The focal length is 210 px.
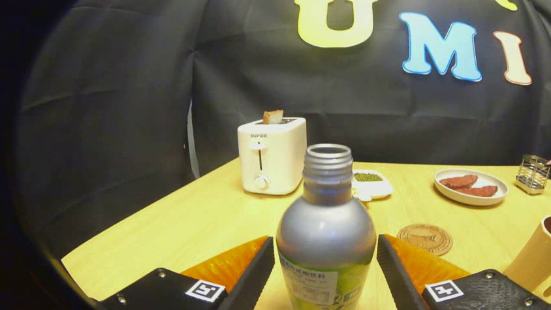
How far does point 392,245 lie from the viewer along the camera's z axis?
11.6 centimetres

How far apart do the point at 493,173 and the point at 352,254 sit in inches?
26.18

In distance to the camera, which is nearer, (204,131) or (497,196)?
(497,196)

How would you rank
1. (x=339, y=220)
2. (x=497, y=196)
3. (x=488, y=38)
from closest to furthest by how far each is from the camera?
(x=339, y=220) → (x=497, y=196) → (x=488, y=38)

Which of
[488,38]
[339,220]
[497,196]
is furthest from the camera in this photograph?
[488,38]

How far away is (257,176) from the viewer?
43.9 cm

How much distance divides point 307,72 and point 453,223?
2.192 ft

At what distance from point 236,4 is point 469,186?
1.132m

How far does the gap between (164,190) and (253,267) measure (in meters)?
0.836

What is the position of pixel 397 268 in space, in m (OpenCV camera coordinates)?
(0.063, 0.074, 0.089)

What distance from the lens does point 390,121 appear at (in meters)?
0.632

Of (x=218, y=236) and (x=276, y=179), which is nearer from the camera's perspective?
(x=218, y=236)

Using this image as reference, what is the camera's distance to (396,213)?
1.022 ft

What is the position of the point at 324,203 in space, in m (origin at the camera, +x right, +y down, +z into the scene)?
(0.025, 0.030, 0.109)

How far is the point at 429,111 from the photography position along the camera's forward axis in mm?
575

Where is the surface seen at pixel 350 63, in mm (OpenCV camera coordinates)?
(236, -360, 632)

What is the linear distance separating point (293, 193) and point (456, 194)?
0.337 m

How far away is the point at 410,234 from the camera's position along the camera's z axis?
0.240 metres

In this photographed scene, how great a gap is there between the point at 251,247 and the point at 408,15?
900 millimetres

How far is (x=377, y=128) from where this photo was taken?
2.145ft

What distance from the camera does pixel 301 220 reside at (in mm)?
110

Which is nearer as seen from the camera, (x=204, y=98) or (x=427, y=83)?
(x=427, y=83)

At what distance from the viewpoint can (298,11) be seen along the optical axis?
2.104 feet
